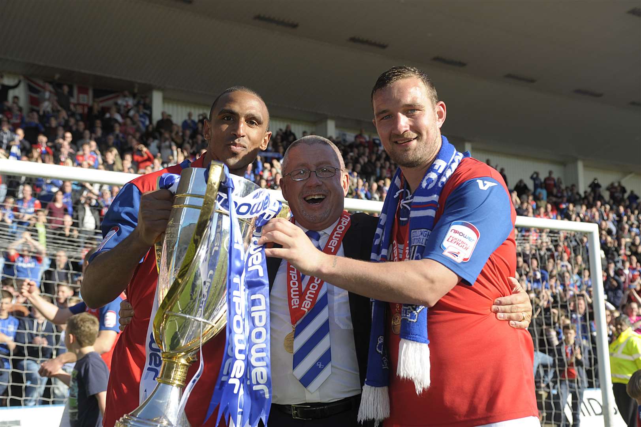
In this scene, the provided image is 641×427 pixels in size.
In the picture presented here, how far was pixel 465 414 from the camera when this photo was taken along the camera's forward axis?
2.02 meters

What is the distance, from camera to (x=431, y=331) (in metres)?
2.08

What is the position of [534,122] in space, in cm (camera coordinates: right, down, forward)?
(800, -339, 2375)

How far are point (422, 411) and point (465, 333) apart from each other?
11.2 inches

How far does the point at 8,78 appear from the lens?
15648 millimetres

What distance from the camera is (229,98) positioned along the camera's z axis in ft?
8.29

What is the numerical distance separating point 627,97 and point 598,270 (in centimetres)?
2087

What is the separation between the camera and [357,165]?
60.6 feet

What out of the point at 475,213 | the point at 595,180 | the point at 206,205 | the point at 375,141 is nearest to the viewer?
the point at 206,205

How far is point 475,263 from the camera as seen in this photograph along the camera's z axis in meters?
1.97

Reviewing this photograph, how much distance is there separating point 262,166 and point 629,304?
8054 mm

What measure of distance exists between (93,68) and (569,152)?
18.6 metres

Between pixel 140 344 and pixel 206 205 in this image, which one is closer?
pixel 206 205

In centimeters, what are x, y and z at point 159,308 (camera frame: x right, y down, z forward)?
(-42, 24, 165)

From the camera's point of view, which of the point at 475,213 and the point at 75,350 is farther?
the point at 75,350

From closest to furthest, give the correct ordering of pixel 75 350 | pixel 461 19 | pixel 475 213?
pixel 475 213
pixel 75 350
pixel 461 19

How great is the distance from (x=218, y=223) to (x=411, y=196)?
83cm

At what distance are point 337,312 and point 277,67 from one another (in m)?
16.8

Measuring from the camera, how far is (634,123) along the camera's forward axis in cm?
2500

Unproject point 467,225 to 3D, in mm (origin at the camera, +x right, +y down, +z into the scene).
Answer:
(456, 39, 1973)

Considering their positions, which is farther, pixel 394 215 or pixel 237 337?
pixel 394 215

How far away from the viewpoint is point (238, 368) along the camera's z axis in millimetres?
1817

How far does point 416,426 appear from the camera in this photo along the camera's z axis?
2059 millimetres
